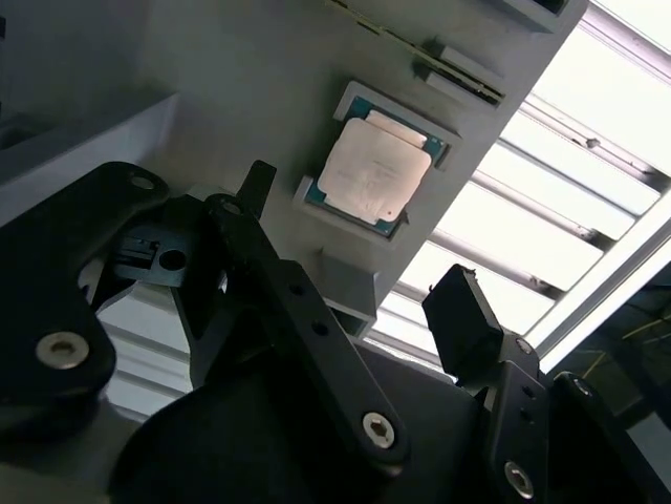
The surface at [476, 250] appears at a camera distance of 9.3 inches.
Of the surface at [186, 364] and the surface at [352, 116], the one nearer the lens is the surface at [352, 116].
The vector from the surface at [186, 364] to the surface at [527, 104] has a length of 10.4 inches.
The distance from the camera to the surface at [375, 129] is 7.1 inches.
